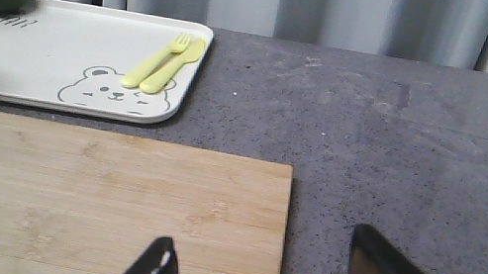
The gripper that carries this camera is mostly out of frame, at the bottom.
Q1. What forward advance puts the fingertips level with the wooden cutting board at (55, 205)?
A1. 216 millimetres.

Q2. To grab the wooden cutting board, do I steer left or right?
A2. Left.

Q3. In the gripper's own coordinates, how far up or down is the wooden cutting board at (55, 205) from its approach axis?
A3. Down 102 millimetres.

